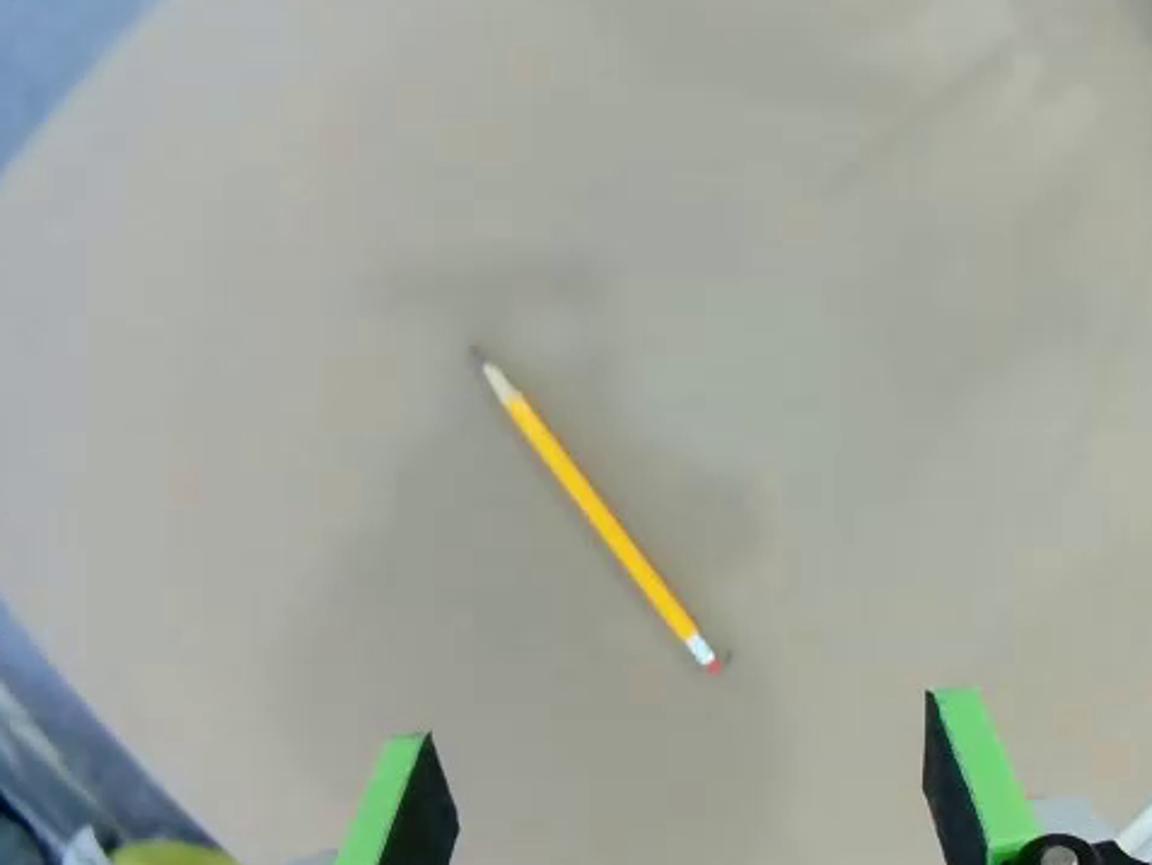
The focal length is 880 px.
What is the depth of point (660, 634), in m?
0.355
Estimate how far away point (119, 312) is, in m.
0.317
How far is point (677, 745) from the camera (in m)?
0.362
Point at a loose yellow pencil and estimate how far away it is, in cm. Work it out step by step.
Pixel: (600, 515)
Edges: (475, 351), (716, 672)
Size in pixels = √((716 − 475)² + (672 − 351)²) = 401 px
True size ≈ 16.2 cm
Depth = focal length × true size ÷ size in pixels = 880 × 16.2 ÷ 401 = 35.6 cm
